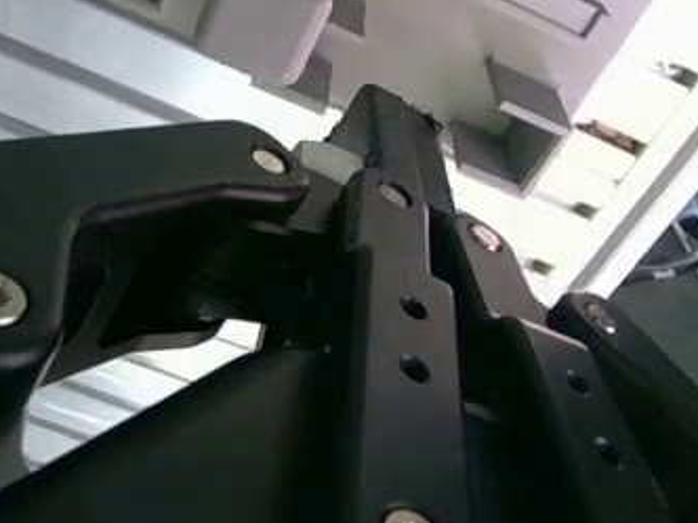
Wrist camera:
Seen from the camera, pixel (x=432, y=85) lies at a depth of 0.362 m.
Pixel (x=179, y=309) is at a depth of 0.108 m.
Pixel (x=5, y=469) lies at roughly 0.073 m from the camera.
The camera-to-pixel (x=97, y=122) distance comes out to 0.386 m.
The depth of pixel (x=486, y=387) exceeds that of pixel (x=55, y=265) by 0.026 m.
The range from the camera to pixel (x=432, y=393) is 0.084 m.
